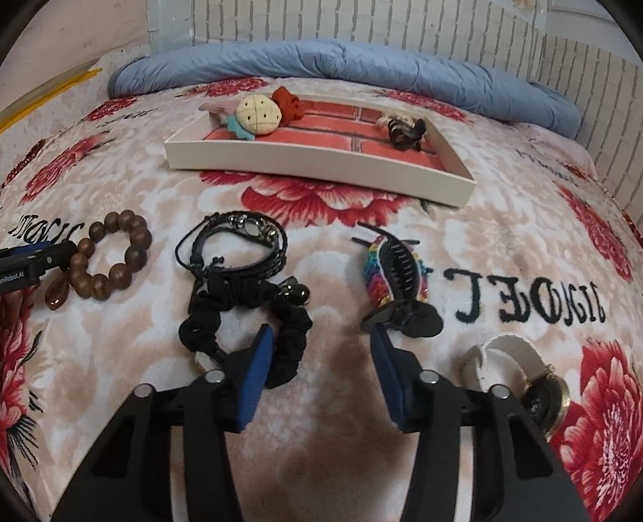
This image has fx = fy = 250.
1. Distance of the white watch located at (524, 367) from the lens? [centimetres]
10.9 cm
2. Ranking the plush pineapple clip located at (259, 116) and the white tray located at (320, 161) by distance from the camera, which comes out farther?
the plush pineapple clip
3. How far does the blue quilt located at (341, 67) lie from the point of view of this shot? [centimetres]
63.1 cm
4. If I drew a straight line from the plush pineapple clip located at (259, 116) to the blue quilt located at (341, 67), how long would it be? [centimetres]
58.2 cm
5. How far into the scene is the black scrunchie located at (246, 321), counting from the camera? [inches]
5.3 in
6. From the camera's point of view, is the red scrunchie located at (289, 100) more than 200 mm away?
yes
